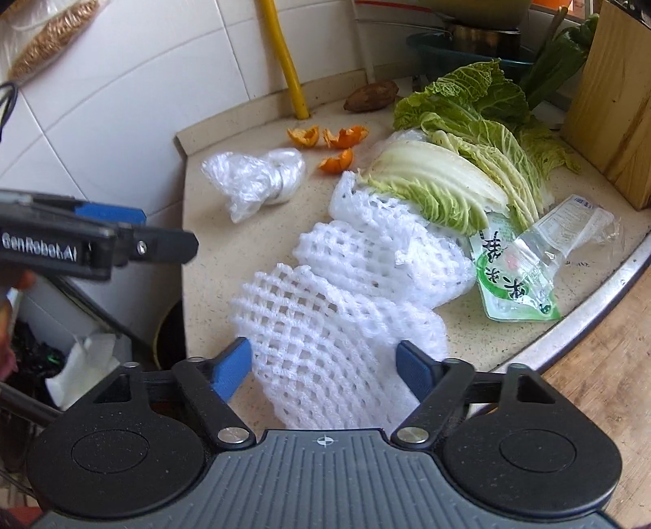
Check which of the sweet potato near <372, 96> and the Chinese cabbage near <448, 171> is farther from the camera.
the sweet potato

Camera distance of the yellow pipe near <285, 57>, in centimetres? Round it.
34 centimetres

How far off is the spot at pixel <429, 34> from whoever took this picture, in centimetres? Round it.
34 centimetres

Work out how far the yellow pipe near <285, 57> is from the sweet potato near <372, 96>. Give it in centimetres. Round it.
14 centimetres

